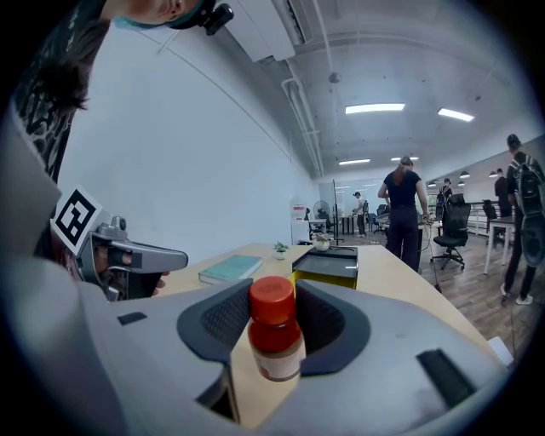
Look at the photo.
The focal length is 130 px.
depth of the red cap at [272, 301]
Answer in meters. 0.080 m.
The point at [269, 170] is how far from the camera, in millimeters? 1715 mm.
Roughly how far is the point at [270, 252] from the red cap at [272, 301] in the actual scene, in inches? 30.1 in.
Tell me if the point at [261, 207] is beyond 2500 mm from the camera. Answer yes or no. No.
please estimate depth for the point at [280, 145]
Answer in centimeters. 225.1 cm.
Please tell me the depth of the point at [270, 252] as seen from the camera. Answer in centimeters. 82.1 cm.
